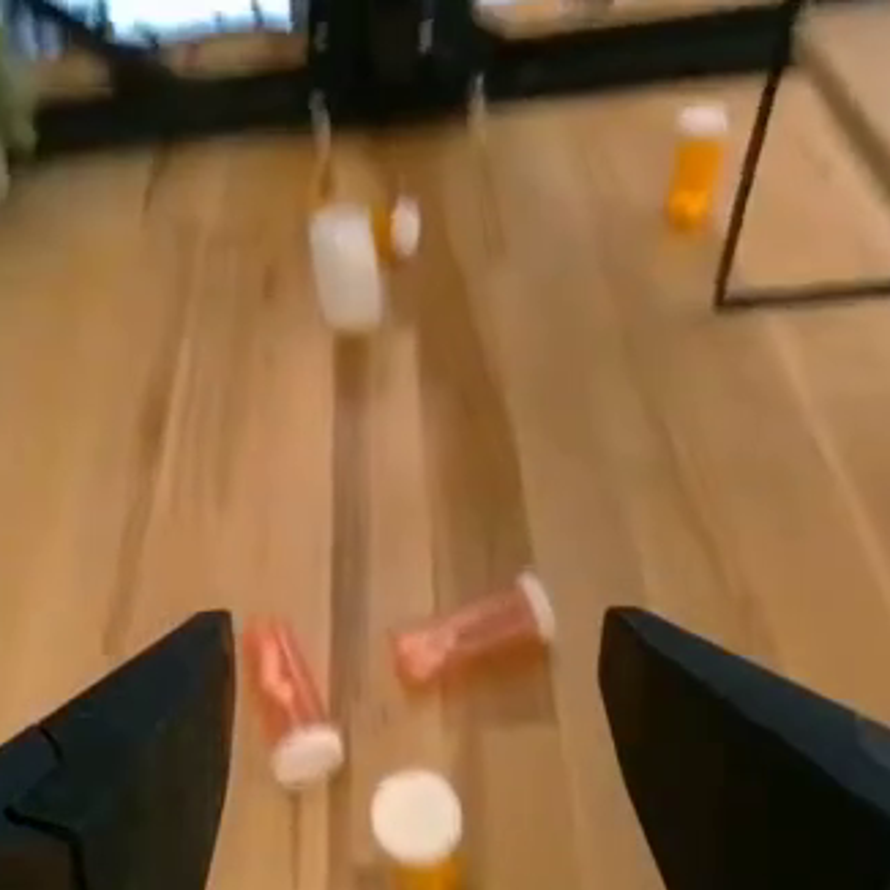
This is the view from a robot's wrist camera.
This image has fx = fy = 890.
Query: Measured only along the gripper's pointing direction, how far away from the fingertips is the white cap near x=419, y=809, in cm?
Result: 11.3 centimeters
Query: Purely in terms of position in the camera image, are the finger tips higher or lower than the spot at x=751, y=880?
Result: Higher
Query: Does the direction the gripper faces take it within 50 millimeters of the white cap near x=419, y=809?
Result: No
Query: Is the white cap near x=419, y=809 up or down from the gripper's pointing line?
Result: Down
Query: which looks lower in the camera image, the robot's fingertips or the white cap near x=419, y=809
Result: The white cap near x=419, y=809
